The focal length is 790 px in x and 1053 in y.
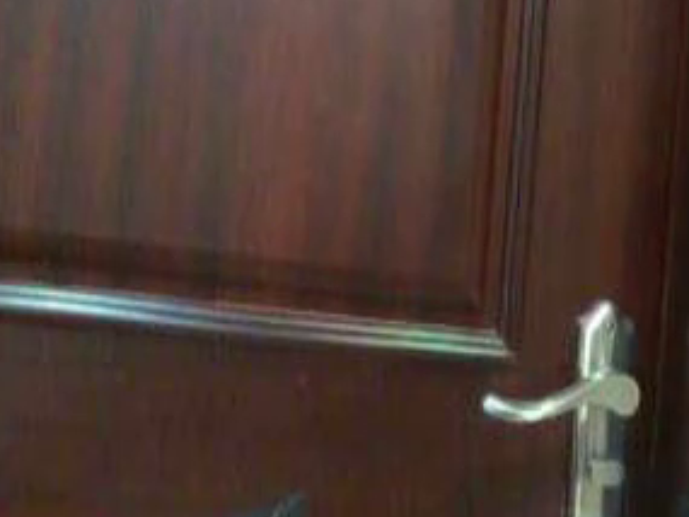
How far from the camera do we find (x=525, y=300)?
22.76 inches

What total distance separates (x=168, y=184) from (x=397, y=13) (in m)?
0.19

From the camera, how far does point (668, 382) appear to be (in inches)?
21.64

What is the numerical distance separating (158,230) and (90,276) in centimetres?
5.1

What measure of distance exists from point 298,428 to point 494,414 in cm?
14.0

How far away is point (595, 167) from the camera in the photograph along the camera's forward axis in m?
0.58

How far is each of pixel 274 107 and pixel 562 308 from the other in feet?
0.78

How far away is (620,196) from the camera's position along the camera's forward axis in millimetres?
577

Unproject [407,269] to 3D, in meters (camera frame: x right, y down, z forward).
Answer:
(0.048, 0.005, 0.579)

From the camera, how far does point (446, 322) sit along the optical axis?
579mm

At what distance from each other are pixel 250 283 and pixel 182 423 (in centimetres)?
8.6

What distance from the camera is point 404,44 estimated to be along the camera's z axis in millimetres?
578

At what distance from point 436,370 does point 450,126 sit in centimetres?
13.6

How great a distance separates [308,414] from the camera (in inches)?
22.49

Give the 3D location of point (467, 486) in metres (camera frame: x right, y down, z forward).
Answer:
(0.092, 0.125, 0.573)

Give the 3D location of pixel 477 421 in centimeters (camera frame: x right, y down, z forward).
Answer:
(9.9, 8.9, 57.3)

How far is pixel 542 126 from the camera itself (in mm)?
578

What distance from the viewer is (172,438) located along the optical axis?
1.870ft
